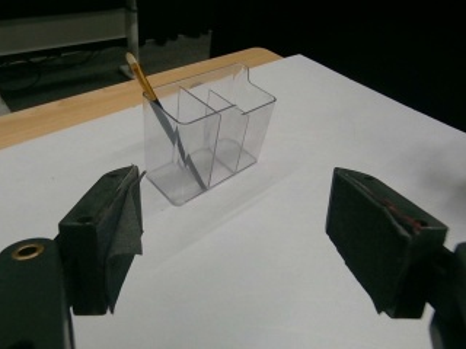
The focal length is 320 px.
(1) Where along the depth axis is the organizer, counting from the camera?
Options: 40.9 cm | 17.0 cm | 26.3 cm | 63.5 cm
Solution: 26.3 cm
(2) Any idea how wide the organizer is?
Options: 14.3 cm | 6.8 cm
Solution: 14.3 cm
